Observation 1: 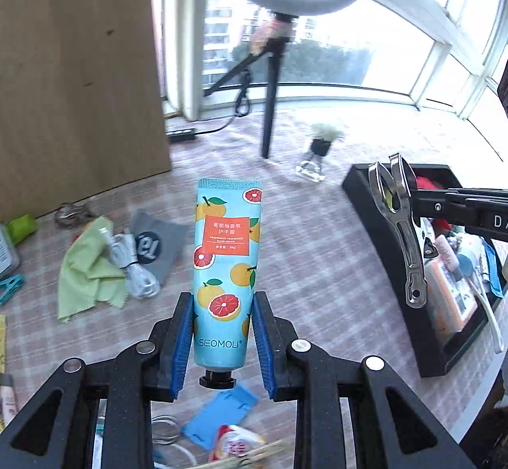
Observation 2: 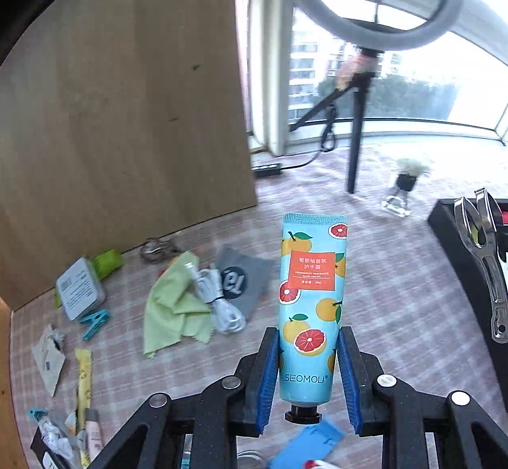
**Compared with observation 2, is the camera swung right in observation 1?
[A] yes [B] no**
A

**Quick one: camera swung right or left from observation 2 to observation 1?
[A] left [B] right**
B

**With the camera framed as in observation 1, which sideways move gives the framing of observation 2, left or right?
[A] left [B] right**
A

